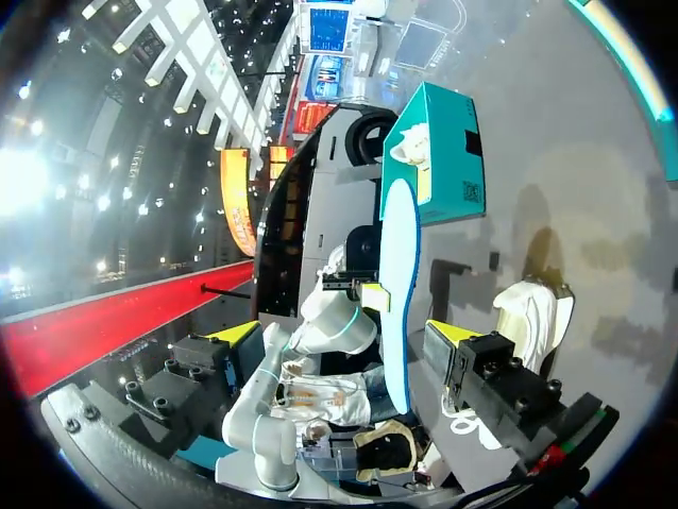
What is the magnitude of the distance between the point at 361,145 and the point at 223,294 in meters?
6.348

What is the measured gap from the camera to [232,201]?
21.026 ft

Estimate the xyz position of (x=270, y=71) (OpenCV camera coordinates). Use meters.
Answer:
(-2.602, -6.776, 6.073)

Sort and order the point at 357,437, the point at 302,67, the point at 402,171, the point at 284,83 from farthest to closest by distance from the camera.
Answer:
the point at 284,83 > the point at 302,67 > the point at 357,437 > the point at 402,171

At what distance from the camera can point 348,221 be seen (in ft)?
8.719

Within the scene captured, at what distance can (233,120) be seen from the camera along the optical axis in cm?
614.8

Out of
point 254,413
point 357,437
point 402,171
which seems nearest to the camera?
point 254,413

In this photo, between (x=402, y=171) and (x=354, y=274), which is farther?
(x=402, y=171)

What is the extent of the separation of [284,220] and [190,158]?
4907 mm

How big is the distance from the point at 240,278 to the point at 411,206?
800.3 centimetres

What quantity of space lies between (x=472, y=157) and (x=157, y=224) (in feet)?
20.876

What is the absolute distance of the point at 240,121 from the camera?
20.758ft

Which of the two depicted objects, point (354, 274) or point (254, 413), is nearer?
point (354, 274)

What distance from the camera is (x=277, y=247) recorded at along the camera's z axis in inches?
105.55

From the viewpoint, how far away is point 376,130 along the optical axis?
8.835 feet

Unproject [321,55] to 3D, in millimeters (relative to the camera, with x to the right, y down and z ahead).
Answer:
(-642, -6901, 5572)

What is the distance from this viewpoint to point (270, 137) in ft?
21.870

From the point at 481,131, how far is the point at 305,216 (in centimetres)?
243.9

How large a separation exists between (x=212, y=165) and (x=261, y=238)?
17.052 ft

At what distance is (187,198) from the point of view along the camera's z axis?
526.3cm

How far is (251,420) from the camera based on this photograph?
1.366 feet

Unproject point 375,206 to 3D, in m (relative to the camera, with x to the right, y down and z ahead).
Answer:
(0.450, -0.586, 2.700)

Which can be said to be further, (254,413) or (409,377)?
(409,377)
